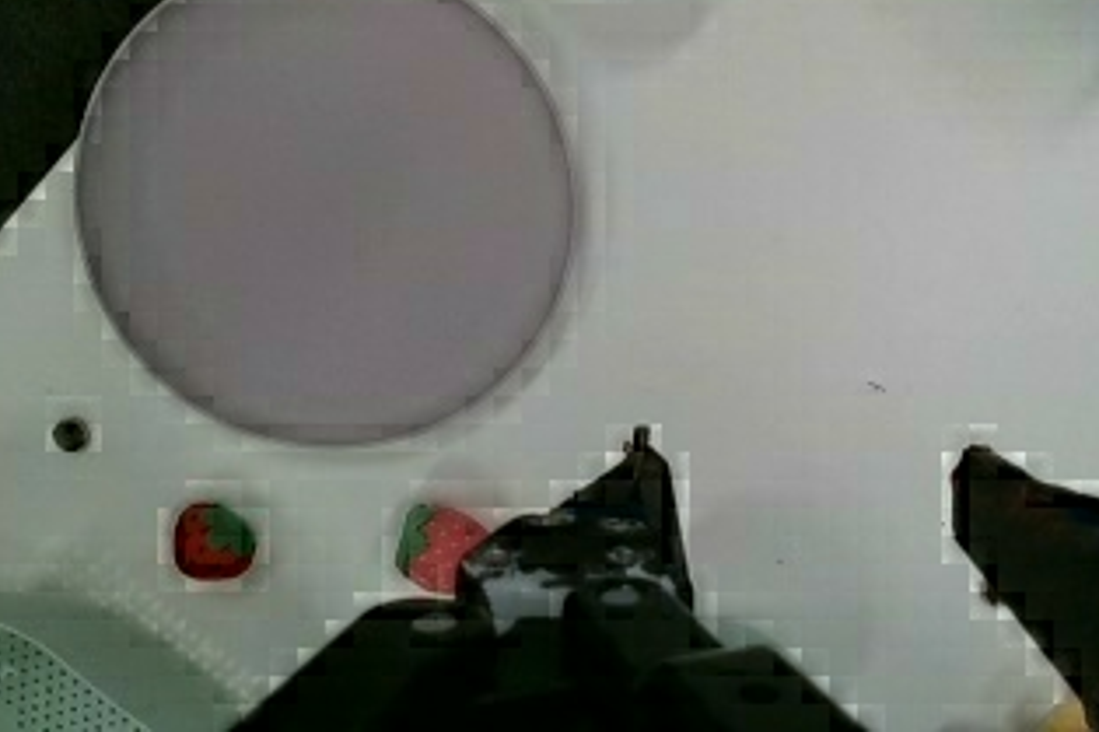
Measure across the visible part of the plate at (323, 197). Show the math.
Real size ≈ 23.0 cm
Opposite edges: (78, 197), (575, 197)
Apparent size = 575 - 78 = 497 px
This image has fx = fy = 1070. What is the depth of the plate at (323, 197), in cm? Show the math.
Distance = focal length · real size / apparent size = 1070 · 23.0 / 497 = 49.5 cm
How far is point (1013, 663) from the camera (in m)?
0.541
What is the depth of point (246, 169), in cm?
50.6
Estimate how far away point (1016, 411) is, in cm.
54.6
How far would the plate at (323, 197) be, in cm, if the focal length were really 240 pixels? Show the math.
Distance = focal length · real size / apparent size = 240 · 23.0 / 497 = 11.1 cm
